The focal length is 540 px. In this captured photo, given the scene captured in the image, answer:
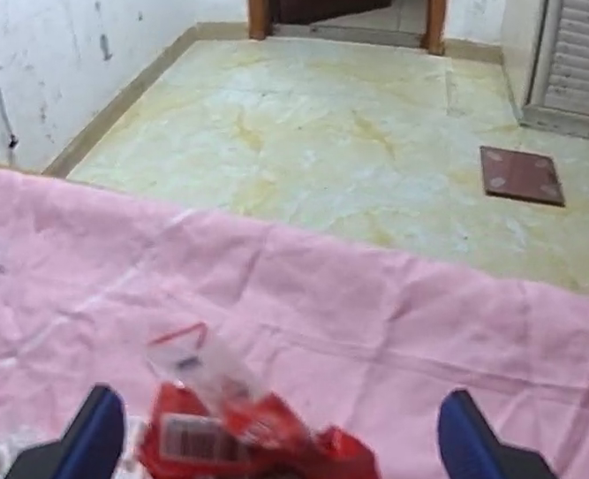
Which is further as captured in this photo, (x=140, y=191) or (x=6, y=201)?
(x=140, y=191)

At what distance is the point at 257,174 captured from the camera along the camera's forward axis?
1.618 metres

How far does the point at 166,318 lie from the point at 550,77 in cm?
185.5

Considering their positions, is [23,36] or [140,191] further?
[140,191]

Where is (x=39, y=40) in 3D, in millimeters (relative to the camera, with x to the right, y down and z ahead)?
(-742, -594, 1396)

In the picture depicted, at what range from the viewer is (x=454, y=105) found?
1.943 m

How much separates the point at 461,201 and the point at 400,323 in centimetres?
137.2

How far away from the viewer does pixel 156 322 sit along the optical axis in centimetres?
21.8

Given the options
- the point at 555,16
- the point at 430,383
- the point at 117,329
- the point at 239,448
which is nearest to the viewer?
the point at 239,448

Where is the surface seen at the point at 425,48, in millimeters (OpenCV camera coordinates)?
(601, -881, 2346)

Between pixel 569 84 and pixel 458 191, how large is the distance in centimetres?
65.4

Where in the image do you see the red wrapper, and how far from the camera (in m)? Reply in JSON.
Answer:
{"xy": [261, 461], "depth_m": 0.110}

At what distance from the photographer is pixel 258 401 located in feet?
0.396

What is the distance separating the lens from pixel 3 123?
4.278 feet

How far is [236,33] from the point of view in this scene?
247.3cm

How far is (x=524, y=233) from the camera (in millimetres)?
1396

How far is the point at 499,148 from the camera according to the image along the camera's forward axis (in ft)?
5.645

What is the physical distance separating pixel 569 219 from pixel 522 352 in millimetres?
1434
